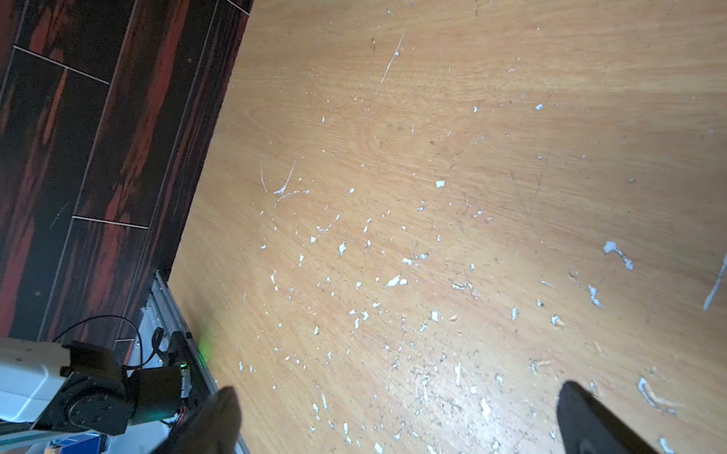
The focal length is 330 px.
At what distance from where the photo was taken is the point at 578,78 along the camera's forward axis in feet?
0.60

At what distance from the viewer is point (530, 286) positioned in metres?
0.19

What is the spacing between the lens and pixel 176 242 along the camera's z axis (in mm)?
739

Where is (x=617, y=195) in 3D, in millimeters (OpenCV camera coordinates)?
(132, -16, 160)

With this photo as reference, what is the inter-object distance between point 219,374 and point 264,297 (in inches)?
5.12

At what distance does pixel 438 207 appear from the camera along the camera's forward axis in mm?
242

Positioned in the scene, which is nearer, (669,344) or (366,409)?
(669,344)

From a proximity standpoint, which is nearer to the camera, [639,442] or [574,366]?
[639,442]

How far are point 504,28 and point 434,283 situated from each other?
18.0 cm

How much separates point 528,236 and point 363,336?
0.15 m

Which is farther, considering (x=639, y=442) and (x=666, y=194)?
(x=666, y=194)

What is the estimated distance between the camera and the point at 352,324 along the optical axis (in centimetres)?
28.9

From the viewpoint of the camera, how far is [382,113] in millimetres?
306

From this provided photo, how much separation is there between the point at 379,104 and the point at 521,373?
0.24 meters

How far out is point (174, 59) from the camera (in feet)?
2.11

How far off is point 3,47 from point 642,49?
0.79 metres

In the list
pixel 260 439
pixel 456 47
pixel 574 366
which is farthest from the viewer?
pixel 260 439

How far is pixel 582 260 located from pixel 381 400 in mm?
170

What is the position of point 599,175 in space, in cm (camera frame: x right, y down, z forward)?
(12.8, -2.6, 16.8)

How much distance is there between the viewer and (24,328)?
2.125 feet

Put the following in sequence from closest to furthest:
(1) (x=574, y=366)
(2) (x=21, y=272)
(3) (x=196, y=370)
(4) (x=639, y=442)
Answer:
(4) (x=639, y=442) → (1) (x=574, y=366) → (3) (x=196, y=370) → (2) (x=21, y=272)

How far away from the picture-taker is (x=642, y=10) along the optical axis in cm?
16.3

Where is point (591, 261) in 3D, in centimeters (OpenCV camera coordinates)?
(12.0, 1.7, 16.5)
